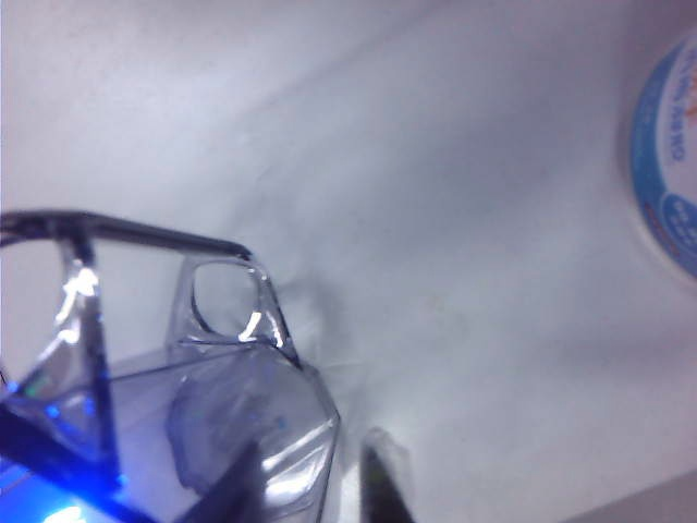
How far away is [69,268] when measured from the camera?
0.17 metres

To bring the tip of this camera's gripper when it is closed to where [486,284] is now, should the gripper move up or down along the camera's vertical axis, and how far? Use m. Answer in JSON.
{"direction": "up", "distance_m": 0.030}

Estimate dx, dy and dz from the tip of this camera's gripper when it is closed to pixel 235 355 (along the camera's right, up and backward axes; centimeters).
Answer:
(-2.9, 0.7, -6.0)

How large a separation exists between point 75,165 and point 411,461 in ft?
0.49

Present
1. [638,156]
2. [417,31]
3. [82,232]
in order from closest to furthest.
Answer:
[638,156] → [417,31] → [82,232]

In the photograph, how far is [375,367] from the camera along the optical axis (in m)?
0.16

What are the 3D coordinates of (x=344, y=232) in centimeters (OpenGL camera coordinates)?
(-0.3, 0.9, -15.8)

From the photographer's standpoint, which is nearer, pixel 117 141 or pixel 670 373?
pixel 670 373

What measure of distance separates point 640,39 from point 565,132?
0.107ft

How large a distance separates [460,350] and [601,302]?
4.3cm

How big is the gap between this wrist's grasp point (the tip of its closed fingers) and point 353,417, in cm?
6.6

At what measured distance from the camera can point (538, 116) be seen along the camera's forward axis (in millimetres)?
147

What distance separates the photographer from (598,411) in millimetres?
147

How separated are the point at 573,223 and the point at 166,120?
0.441ft

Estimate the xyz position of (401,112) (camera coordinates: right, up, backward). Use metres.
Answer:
(0.014, 0.046, -0.154)

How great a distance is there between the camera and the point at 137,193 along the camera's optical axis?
17.0cm

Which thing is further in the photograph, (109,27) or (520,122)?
(109,27)

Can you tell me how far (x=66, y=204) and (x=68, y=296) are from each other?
3.2 centimetres

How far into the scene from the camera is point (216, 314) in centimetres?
16.5

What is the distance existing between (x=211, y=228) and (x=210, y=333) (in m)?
0.04

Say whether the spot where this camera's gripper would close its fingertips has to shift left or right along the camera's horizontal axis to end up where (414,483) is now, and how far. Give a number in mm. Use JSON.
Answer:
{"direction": "right", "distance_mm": 28}

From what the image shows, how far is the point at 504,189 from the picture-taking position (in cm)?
14.9

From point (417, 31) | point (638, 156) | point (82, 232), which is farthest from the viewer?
point (82, 232)

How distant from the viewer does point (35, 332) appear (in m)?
0.18

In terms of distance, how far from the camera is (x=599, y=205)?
0.14 m

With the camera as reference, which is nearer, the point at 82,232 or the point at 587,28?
the point at 587,28

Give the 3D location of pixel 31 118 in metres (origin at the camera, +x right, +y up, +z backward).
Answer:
(-0.114, 0.050, -0.175)
